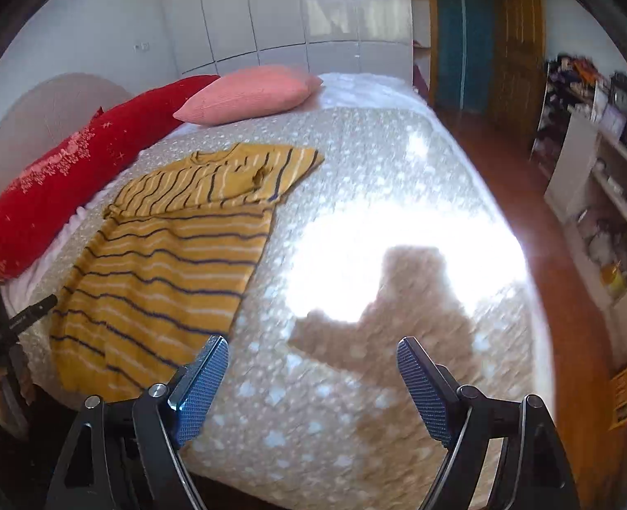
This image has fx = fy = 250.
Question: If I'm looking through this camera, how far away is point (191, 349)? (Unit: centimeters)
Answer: 21.3 centimeters

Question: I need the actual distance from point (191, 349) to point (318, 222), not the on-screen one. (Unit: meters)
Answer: 0.203 meters

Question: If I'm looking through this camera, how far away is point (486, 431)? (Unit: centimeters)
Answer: 4.5 centimeters

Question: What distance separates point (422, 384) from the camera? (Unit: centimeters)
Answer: 7.9 centimeters

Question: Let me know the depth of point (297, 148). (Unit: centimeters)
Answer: 41.2 centimeters

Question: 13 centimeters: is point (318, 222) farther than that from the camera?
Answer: yep

